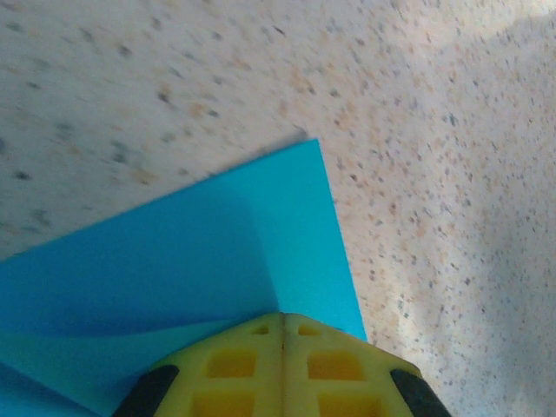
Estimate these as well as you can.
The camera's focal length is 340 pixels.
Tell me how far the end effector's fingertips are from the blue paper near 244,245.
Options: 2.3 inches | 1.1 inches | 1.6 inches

1.1 inches

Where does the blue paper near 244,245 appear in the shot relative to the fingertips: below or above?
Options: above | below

above

